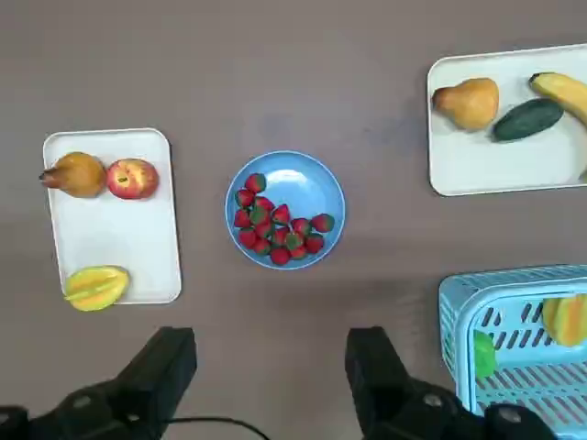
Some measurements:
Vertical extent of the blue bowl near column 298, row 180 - 0.7in
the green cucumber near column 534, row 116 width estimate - 1.9in
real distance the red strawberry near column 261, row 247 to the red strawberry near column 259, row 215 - 2.1in
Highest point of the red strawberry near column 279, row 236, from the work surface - 1.2in
